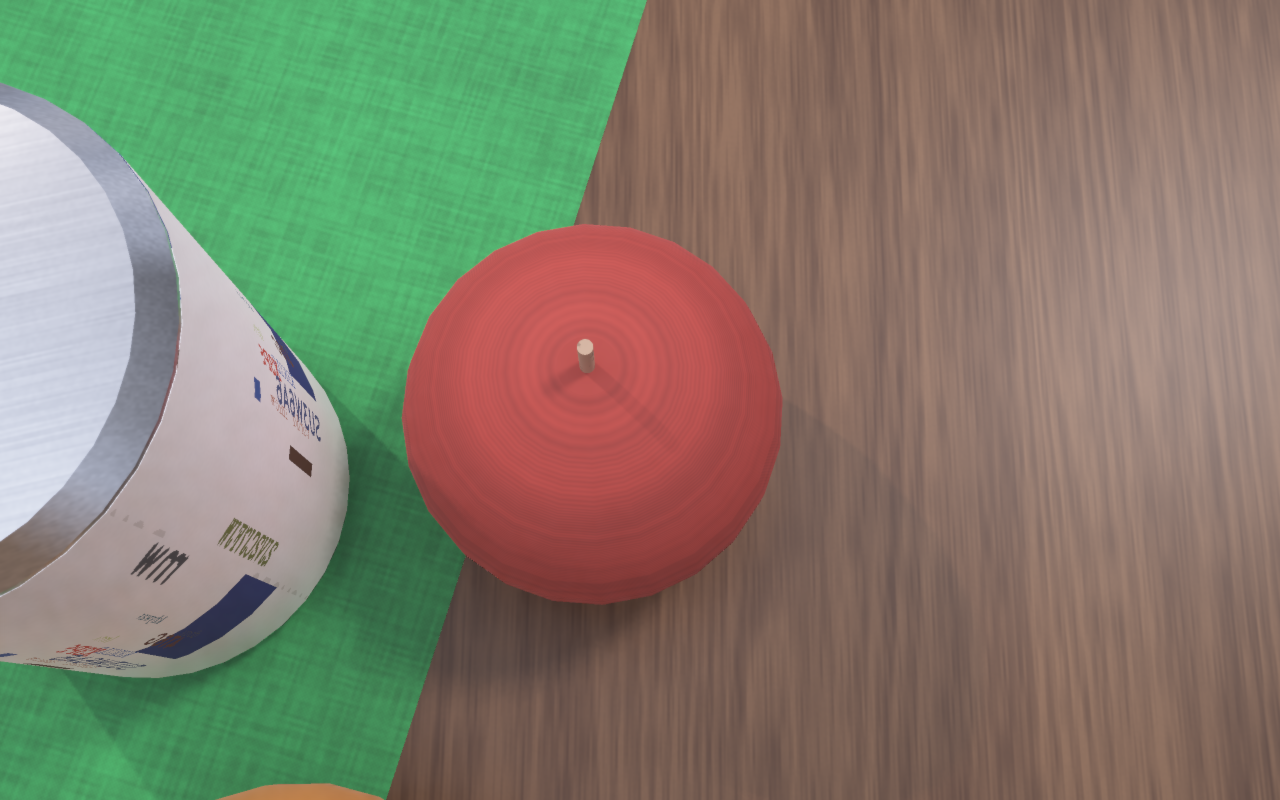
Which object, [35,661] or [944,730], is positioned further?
[944,730]

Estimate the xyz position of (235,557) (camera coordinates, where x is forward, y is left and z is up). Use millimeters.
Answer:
(207, 65, -25)

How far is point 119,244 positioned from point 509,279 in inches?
2.74

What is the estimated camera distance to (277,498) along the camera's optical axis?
21.4 centimetres

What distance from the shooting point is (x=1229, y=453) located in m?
0.269

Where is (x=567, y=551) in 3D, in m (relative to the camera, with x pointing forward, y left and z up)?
(0.212, 0.012, -0.025)

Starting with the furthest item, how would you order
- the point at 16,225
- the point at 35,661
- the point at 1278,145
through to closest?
1. the point at 1278,145
2. the point at 35,661
3. the point at 16,225

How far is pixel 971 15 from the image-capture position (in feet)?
0.967

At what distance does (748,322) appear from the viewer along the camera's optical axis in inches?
8.88

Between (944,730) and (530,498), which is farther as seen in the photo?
(944,730)

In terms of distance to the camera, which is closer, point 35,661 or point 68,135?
point 68,135

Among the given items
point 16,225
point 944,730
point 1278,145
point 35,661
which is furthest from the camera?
point 1278,145

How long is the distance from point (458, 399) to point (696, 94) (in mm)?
112

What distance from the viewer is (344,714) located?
0.836ft

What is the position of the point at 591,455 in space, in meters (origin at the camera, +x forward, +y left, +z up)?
(0.205, 0.008, -0.009)

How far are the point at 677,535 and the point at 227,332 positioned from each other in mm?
78

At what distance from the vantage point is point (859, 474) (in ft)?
0.878

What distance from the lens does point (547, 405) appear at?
20.6cm

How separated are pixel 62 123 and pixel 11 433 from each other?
4.2 cm

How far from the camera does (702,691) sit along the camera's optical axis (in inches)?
10.09

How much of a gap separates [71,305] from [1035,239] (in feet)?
0.651

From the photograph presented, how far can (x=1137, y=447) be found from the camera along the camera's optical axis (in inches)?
10.60

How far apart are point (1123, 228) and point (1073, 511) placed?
64 millimetres
